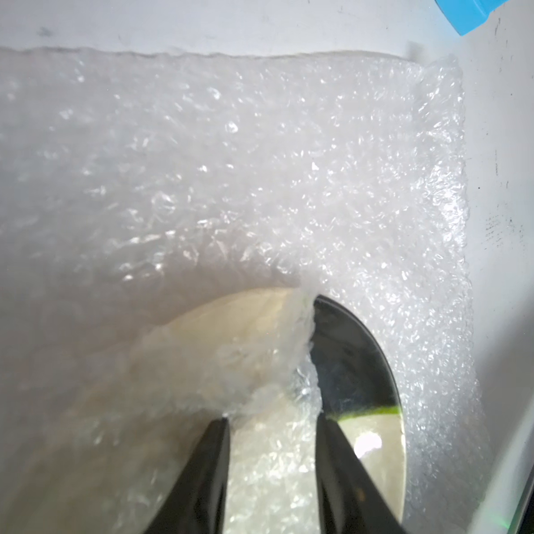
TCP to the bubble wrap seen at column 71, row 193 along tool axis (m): 0.01
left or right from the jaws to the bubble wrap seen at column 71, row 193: left
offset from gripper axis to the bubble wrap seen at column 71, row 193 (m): left 0.05; up 0.07
